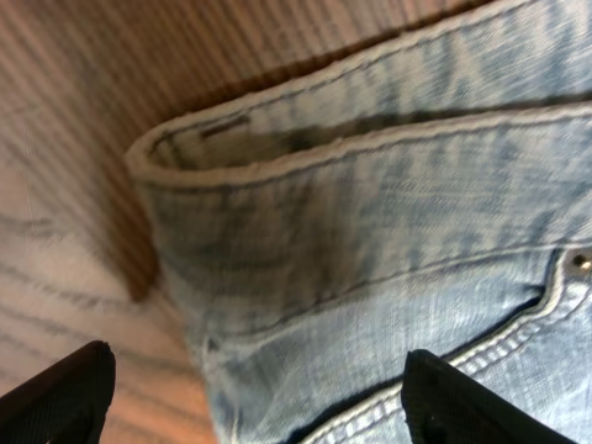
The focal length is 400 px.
Prompt: in the picture how much farther away the point at x=324, y=354 is than the point at x=69, y=65
Measure in cm. Round it.
Response: 5 cm

